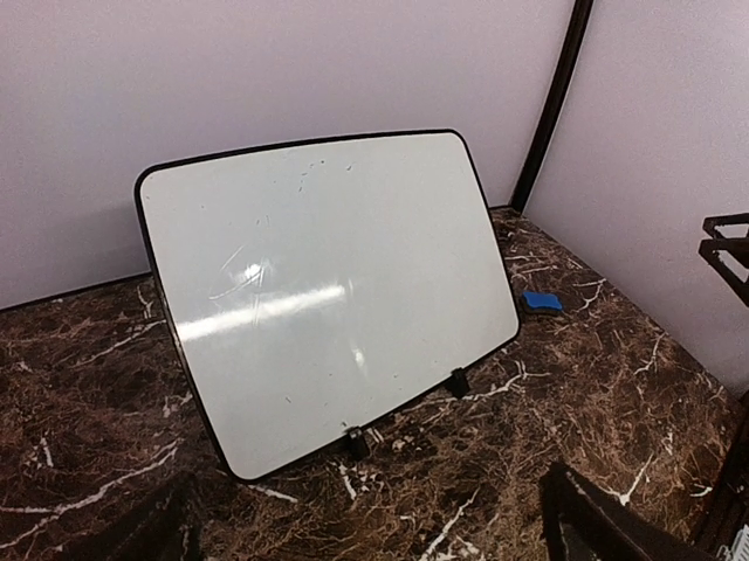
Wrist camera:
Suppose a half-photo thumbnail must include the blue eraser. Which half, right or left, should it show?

right

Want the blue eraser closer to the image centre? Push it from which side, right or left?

right

